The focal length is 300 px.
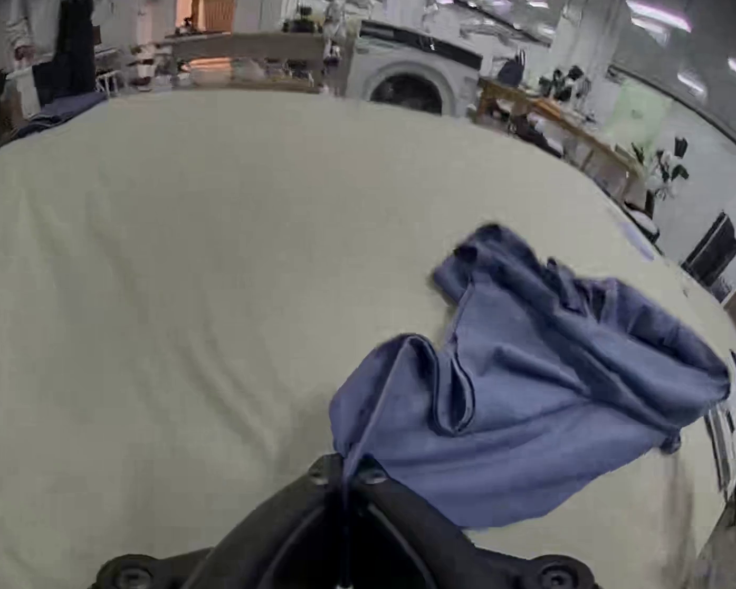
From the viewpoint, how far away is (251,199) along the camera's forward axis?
0.952ft

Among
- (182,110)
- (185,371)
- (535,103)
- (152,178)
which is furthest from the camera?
(535,103)

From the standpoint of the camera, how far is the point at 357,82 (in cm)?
114.5

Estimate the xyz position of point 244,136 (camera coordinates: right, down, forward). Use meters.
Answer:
(-0.186, -0.253, 0.407)

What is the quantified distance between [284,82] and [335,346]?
1.814 meters

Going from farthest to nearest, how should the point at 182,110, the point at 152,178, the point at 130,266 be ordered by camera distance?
the point at 182,110, the point at 152,178, the point at 130,266

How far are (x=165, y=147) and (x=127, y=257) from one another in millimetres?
253

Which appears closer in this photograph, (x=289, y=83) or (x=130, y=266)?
(x=130, y=266)

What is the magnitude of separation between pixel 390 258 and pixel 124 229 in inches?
10.12

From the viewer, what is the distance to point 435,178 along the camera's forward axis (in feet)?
1.435

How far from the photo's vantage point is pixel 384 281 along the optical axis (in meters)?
0.255

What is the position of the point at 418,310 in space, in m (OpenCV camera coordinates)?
(0.040, 0.012, 0.237)

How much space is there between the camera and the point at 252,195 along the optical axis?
0.973 feet

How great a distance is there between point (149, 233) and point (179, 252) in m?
0.047

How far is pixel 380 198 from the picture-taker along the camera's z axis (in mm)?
349

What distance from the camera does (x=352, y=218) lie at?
30.5 cm

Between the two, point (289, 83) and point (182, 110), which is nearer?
point (182, 110)

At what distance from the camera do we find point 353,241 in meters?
0.281

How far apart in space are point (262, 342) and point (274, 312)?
27mm

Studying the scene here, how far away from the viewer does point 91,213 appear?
221mm

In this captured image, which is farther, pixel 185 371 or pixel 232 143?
pixel 232 143

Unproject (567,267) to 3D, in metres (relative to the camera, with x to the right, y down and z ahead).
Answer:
(0.287, -0.045, 0.374)

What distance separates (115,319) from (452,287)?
10.32 inches
